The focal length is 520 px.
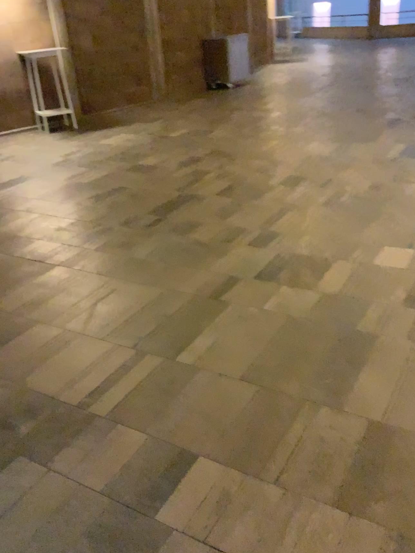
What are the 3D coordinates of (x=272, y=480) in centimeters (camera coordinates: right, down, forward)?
(22, 71, 178)

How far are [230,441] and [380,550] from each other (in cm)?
65

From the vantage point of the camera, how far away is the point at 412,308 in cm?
273

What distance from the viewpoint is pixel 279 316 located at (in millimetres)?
2766

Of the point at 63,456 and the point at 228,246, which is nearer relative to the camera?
the point at 63,456

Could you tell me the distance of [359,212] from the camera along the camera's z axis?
3.96 meters

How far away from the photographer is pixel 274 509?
1678mm

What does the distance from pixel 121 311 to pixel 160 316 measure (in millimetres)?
244

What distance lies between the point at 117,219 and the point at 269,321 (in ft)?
6.68

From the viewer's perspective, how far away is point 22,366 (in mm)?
2537

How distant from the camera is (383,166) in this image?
15.5 ft

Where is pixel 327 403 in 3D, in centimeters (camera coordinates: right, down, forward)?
(50, 52, 212)

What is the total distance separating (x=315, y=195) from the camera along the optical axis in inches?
171

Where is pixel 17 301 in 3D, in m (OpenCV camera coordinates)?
(-1.15, 0.15, 3.15)

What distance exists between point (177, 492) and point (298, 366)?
33.3 inches

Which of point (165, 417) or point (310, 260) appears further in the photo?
point (310, 260)

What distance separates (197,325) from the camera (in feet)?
8.95

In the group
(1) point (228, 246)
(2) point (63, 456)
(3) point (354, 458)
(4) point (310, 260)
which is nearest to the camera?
(3) point (354, 458)

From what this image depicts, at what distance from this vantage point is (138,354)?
254cm

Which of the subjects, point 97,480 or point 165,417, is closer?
point 97,480

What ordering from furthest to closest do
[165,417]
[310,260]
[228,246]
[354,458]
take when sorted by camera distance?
[228,246]
[310,260]
[165,417]
[354,458]

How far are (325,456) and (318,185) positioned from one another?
3.07 meters

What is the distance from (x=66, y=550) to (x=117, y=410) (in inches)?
25.2
